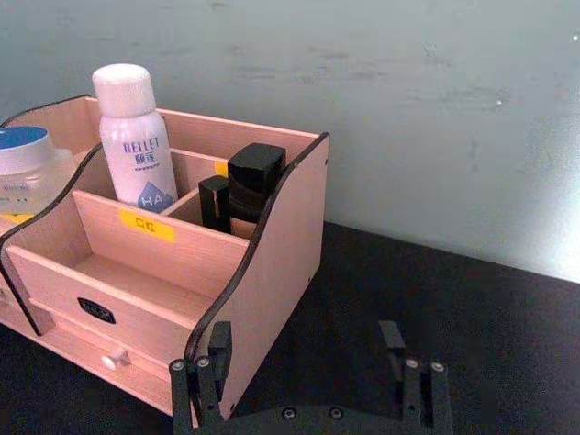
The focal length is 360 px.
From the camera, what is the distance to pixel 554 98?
0.29m

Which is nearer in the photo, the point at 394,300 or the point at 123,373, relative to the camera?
the point at 123,373

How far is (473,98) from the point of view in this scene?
0.32 metres

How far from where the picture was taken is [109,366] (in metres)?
0.24

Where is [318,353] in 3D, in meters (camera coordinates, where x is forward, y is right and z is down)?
(0.274, 0.022, 0.104)

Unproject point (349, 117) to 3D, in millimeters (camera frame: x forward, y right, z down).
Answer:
(370, 61, -102)

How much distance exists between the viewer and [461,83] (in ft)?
1.03

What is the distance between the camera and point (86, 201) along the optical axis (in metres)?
0.27

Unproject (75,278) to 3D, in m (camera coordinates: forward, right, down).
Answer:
(0.215, -0.129, 0.037)

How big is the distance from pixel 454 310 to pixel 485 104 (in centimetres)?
18.2

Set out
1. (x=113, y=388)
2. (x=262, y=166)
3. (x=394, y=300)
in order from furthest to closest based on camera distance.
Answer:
(x=394, y=300)
(x=113, y=388)
(x=262, y=166)

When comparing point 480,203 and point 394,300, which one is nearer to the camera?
point 394,300

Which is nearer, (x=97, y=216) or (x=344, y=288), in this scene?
(x=97, y=216)

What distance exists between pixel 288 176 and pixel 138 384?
0.18 metres

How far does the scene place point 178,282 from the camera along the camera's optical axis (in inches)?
10.60

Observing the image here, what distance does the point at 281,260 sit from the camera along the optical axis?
0.25m

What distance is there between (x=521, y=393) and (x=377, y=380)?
0.10m

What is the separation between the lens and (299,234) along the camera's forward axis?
0.913 feet

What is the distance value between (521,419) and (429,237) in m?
0.20

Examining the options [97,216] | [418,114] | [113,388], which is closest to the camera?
[113,388]

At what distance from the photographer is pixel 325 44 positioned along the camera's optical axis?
34.3 cm

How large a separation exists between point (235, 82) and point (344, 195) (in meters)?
0.18

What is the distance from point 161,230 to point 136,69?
0.349 ft
